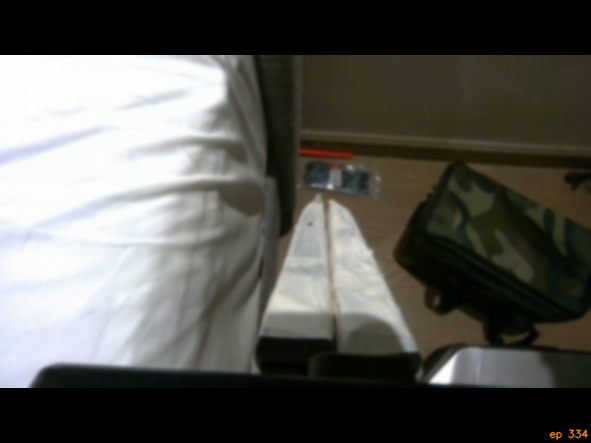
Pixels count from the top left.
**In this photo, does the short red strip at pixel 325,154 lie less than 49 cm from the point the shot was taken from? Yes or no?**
no

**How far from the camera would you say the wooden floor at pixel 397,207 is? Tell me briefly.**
About 79.8 cm from the camera.

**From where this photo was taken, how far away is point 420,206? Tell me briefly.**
77.3 cm or so.

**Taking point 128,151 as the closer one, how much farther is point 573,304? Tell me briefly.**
Point 573,304 is 35.5 cm farther back.

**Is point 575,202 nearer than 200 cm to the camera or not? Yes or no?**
yes

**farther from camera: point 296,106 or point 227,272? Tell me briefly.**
Point 296,106 sits farther back.

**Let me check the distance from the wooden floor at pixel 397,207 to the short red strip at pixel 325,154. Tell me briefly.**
Around 24.8 cm.

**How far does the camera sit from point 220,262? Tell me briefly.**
I'd estimate 20.8 cm.

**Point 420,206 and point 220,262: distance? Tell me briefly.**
About 68.4 cm apart.

